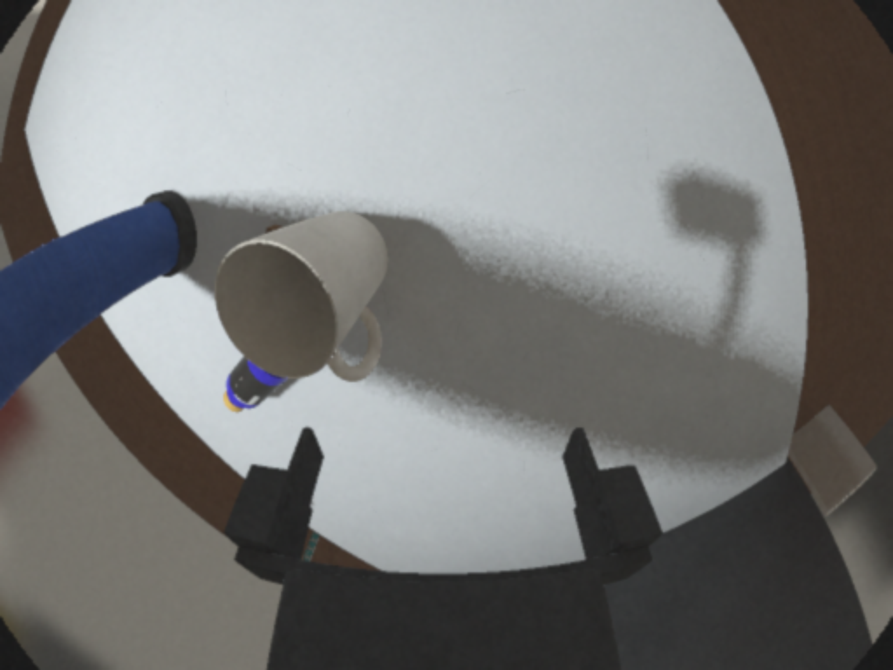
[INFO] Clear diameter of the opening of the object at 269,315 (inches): 3.1
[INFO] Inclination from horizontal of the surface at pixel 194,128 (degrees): 0
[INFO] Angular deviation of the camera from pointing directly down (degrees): 30
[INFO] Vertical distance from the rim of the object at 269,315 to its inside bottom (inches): 4.0
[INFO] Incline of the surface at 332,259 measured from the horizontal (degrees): 88
